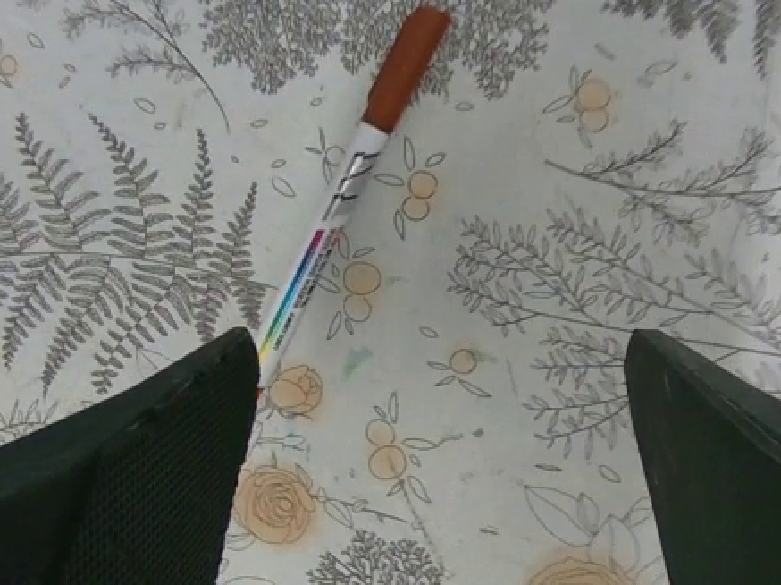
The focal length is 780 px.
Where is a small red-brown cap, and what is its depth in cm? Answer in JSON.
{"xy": [422, 29], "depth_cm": 24.3}
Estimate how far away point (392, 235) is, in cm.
25.4
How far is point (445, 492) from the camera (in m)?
0.25
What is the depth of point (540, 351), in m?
0.24
